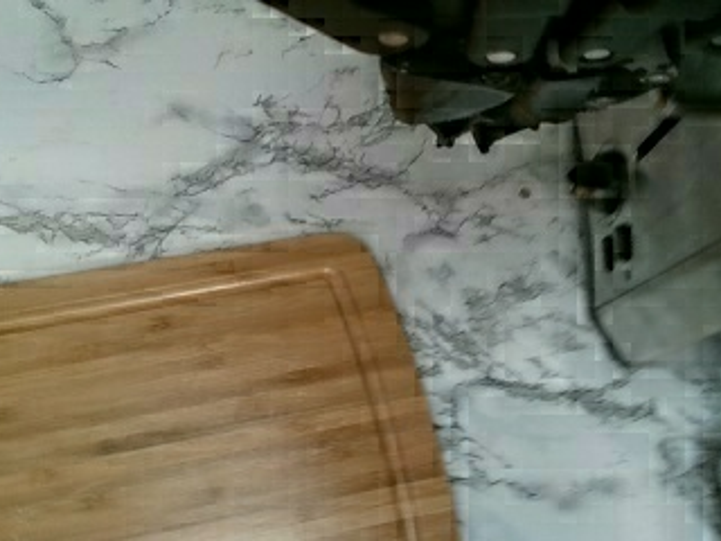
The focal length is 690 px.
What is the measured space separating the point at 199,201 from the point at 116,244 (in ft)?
0.16

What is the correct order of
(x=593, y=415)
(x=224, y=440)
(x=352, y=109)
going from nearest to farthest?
(x=224, y=440), (x=593, y=415), (x=352, y=109)

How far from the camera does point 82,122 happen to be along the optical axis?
1.219ft

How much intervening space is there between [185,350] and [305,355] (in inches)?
2.20

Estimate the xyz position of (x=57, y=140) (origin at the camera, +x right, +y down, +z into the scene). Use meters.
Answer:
(-0.162, -0.069, 0.368)

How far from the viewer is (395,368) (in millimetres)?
329

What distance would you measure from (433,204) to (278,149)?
8.9 centimetres

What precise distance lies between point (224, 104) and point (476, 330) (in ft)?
0.60

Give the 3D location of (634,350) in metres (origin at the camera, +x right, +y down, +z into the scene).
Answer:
(0.121, 0.035, 0.312)

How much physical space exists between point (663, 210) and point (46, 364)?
274 mm

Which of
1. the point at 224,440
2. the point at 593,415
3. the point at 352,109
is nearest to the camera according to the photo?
the point at 224,440

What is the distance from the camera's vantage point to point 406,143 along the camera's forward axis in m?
0.38

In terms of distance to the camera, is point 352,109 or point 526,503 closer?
point 526,503

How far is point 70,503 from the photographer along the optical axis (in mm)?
303

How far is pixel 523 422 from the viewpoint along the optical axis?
1.130ft

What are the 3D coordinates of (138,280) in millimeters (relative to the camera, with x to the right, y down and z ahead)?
(-106, 5, 331)

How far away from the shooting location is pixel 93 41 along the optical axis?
38.6 cm

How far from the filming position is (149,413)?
0.32m

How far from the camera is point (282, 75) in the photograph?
1.266ft

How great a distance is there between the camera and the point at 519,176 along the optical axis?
1.239ft

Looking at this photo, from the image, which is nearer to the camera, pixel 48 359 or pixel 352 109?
pixel 48 359

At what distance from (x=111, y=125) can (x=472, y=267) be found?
207 millimetres
